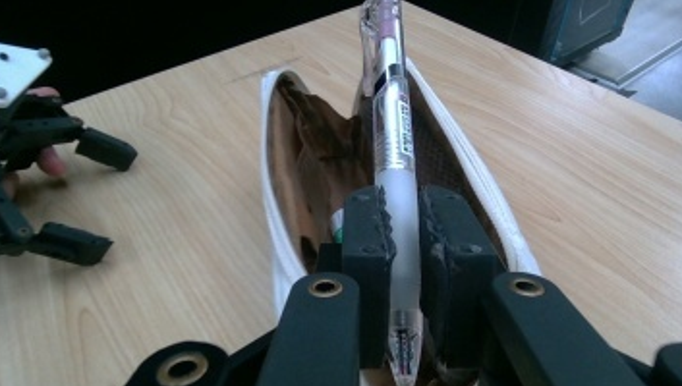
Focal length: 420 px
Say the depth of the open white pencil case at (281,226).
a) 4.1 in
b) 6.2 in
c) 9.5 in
b
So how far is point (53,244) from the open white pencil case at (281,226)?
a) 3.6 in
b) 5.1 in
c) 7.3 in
c
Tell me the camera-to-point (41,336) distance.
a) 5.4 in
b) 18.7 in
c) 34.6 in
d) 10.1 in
d
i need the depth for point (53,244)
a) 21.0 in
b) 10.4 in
b
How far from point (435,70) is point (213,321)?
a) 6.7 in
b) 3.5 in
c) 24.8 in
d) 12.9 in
d
